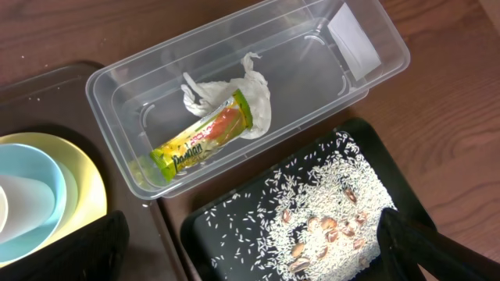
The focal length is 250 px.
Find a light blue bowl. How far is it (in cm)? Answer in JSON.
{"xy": [34, 160], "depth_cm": 26.6}
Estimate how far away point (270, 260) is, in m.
0.319
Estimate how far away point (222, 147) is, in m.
0.305
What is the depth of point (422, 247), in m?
0.071
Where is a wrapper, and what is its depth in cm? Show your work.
Location: (205, 136)
Opposite edges: (159, 169), (247, 106)
Size in the image = √((247 - 159)² + (169 - 106)²) = 108 px
Physical size ≈ 13.1 cm
Depth = focal length × physical size / size in the image = 250 × 13.1 / 108 = 30.3 cm
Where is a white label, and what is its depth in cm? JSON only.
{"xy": [352, 35], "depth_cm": 32.9}
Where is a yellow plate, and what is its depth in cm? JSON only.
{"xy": [87, 187], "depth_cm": 29.5}
